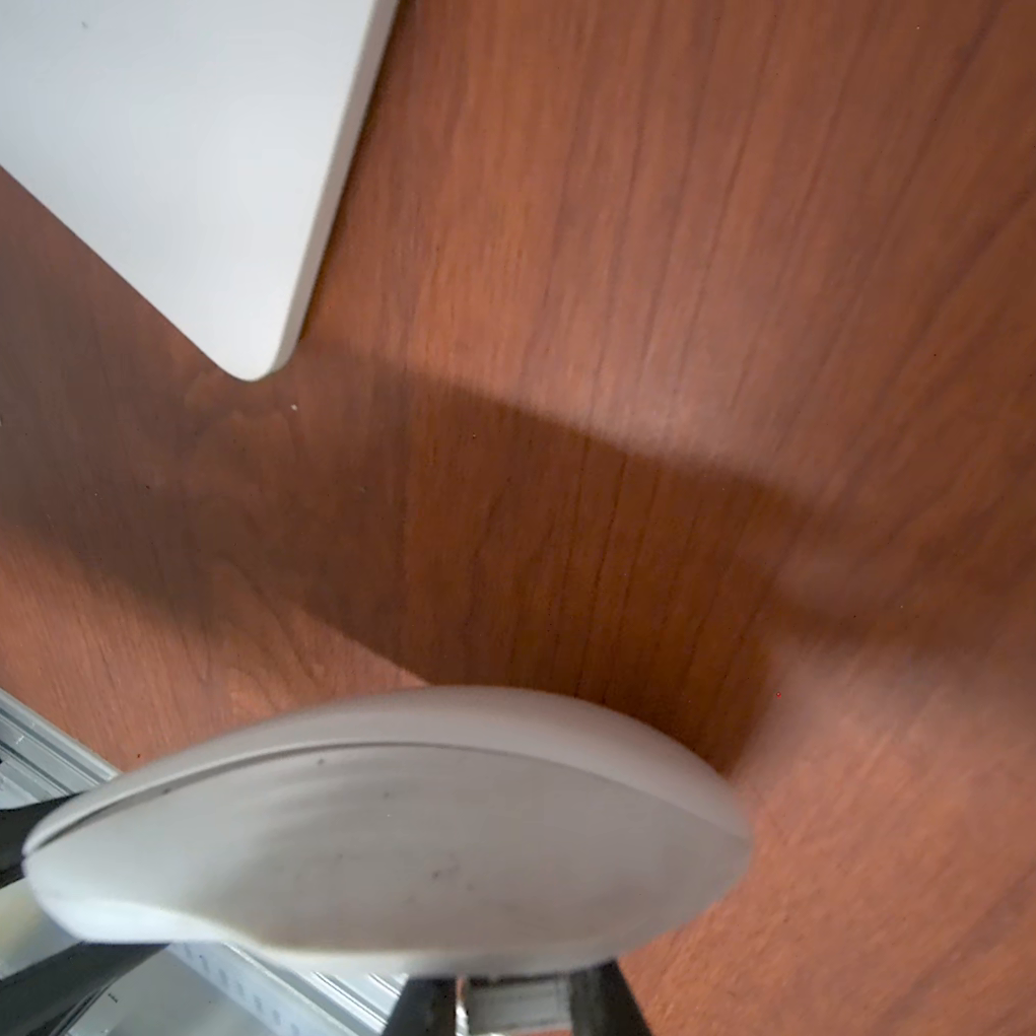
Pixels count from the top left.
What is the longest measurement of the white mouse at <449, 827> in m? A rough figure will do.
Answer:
It's about 0.10 m long.
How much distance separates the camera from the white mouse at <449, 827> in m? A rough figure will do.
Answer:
0.09 m from the camera.
